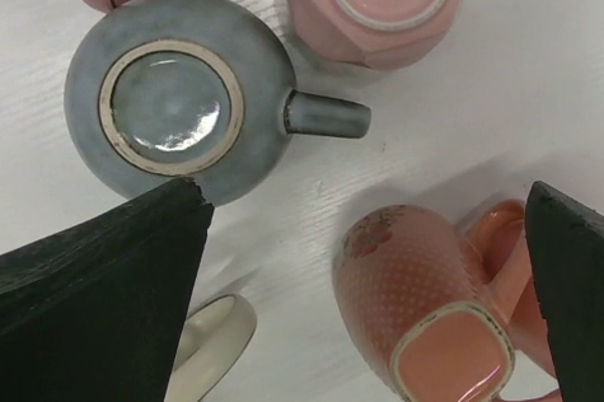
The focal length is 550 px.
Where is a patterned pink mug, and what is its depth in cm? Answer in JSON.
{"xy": [426, 309], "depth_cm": 22.6}
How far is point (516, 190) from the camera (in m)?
0.334
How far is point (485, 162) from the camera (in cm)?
32.9
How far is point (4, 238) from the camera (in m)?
0.288
